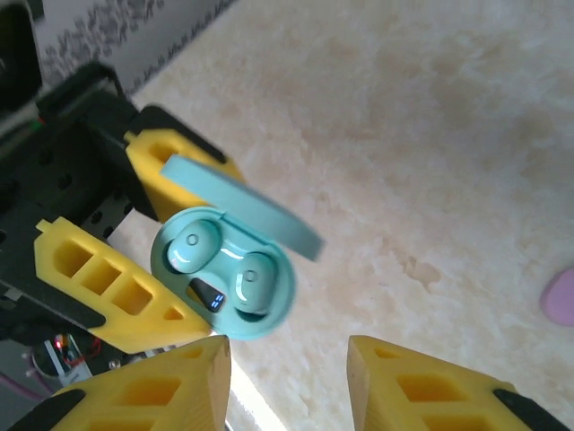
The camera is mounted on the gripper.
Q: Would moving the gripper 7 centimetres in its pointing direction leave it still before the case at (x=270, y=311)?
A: nope
